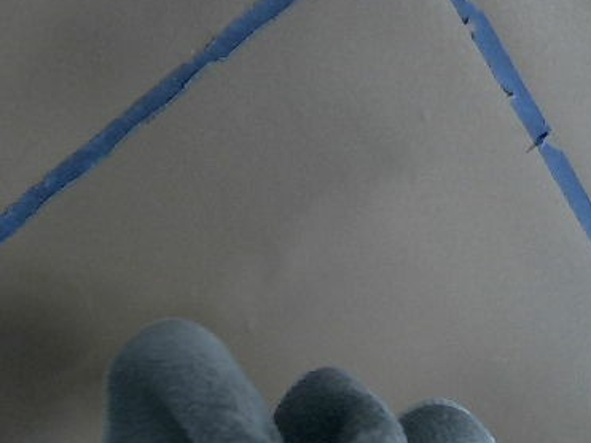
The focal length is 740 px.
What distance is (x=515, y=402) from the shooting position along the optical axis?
1.292 ft

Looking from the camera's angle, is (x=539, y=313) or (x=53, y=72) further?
(x=539, y=313)

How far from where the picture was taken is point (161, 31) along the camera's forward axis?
0.299 meters

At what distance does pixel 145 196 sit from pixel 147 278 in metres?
0.037

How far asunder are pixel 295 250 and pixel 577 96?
5.86 inches

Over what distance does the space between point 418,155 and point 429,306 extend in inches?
3.01

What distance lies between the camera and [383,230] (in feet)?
1.137

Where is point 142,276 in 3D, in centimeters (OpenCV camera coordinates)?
(-6.7, 2.4, 32.4)

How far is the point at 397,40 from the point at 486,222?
0.320 feet

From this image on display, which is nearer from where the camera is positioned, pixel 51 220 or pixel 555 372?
pixel 51 220

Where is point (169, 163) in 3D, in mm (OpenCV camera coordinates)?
(-53, -24, 314)

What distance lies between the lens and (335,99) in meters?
0.323

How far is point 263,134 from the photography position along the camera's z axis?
32.0cm

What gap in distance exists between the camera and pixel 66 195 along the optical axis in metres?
0.306

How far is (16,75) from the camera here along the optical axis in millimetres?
290

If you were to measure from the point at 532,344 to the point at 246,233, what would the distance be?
16.7 centimetres

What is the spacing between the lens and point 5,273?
0.309 m

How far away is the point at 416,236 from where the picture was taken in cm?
35.2

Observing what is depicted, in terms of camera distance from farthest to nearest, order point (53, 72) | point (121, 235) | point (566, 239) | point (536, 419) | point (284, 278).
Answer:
point (536, 419) > point (566, 239) > point (284, 278) > point (121, 235) > point (53, 72)

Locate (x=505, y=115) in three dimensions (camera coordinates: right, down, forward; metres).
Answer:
(0.096, -0.048, 0.345)

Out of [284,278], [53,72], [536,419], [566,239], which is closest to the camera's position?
[53,72]

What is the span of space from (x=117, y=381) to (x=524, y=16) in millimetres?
237

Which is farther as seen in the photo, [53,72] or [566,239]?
[566,239]
